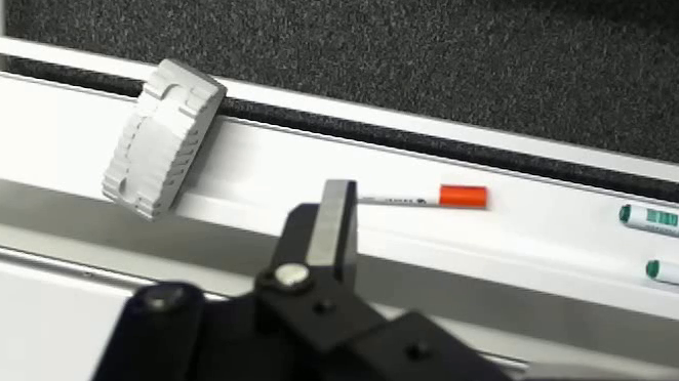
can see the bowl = false
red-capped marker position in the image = x=464, y=198
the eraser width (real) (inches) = 2.4
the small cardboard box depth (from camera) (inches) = can't see any small cardboard box
